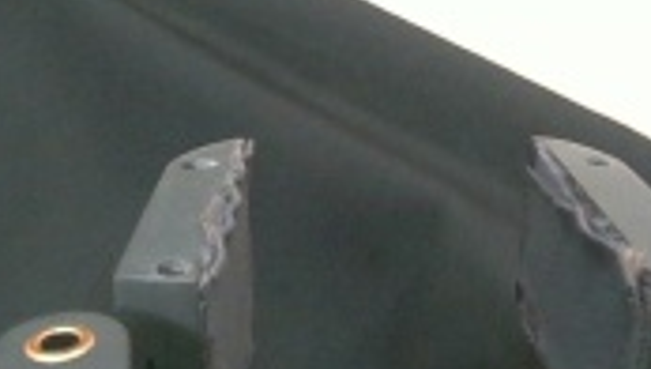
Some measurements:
- I'm trying to tell which is farther from the camera, the spot at pixel [321, 348] or the spot at pixel [58, 24].
- The spot at pixel [58, 24]
- I'm trying to tell which is farther from the camera, the spot at pixel [524, 43] or the spot at pixel [310, 359].
- The spot at pixel [524, 43]
- I'm trying to tell which is farther from the camera, the spot at pixel [182, 272] or the spot at pixel [257, 13].
- The spot at pixel [257, 13]
